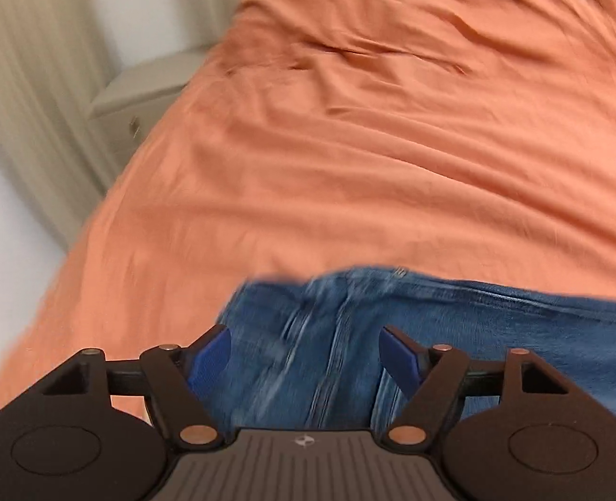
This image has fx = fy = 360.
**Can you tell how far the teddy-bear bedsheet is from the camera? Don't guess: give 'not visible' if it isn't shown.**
not visible

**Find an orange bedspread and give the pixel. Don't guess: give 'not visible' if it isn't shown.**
(374, 143)

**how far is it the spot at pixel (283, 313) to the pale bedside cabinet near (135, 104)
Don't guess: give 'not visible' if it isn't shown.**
0.915 meters

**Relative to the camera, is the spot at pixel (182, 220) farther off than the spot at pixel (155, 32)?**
No

